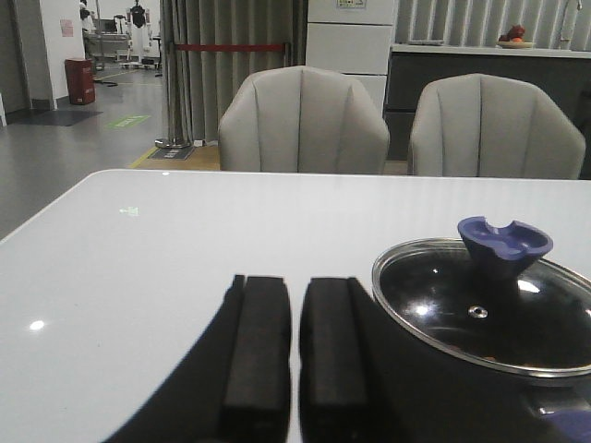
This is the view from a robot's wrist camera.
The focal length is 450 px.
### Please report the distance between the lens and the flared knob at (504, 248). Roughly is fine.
Maybe 12 inches.

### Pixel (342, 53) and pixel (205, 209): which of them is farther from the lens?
Pixel (342, 53), it's more distant.

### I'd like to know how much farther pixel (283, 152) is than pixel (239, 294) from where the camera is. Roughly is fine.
Close to 47 inches.

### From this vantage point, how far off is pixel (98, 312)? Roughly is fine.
About 17 inches from the camera.

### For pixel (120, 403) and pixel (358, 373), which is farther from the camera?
Pixel (120, 403) is the more distant one.

